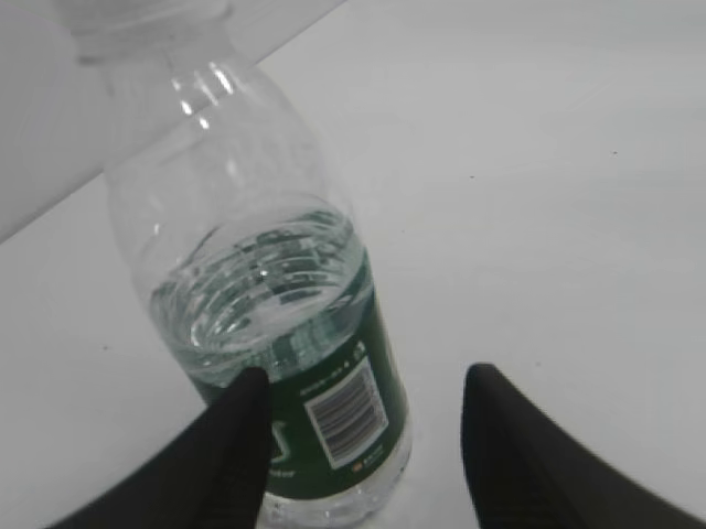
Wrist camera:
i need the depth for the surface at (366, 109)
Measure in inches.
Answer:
17.2 in
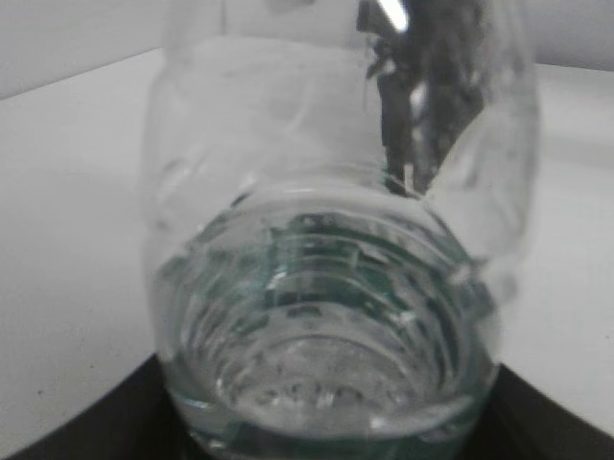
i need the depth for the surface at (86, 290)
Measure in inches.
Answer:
8.0 in
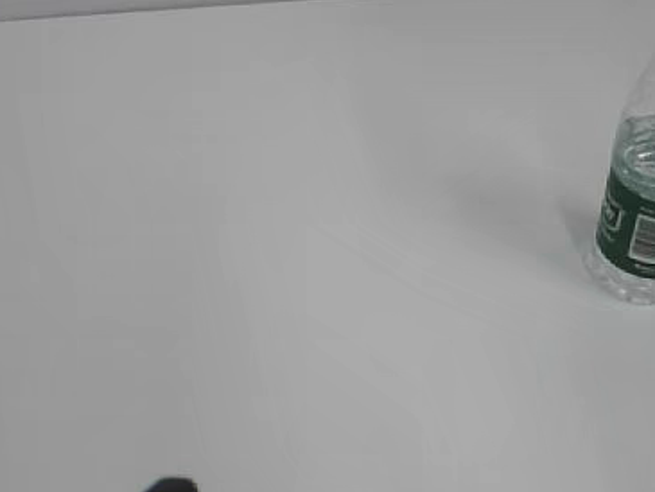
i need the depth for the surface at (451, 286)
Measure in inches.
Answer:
18.7 in
